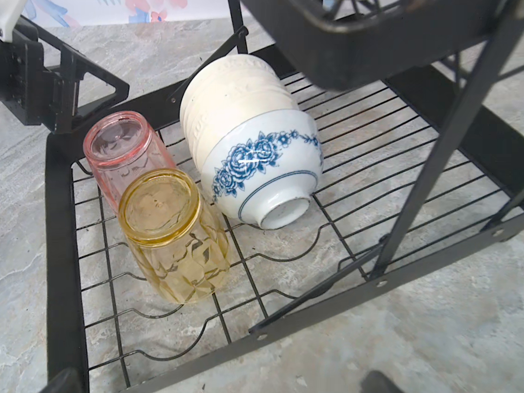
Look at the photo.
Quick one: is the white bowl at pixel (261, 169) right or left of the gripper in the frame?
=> Right
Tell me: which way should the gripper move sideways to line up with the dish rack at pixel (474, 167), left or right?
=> Right
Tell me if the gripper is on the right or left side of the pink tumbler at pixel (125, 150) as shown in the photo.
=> Right
